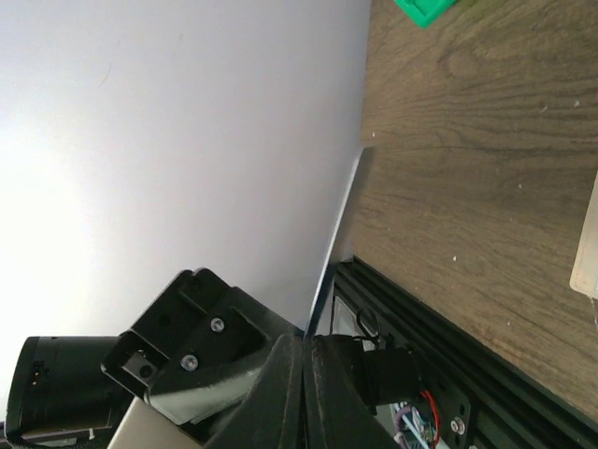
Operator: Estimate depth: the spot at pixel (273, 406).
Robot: Approximately 6.1 centimetres
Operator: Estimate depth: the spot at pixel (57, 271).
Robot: Approximately 60.5 centimetres
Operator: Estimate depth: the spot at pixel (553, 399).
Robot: Approximately 27.9 centimetres
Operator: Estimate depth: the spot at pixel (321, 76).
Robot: Approximately 64.8 centimetres
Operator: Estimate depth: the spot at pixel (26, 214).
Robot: Approximately 57.5 centimetres
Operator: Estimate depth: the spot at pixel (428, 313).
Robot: Approximately 43.5 centimetres
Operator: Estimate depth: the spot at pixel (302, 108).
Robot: Approximately 65.1 centimetres
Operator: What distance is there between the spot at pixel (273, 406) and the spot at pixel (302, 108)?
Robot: Approximately 63.7 centimetres
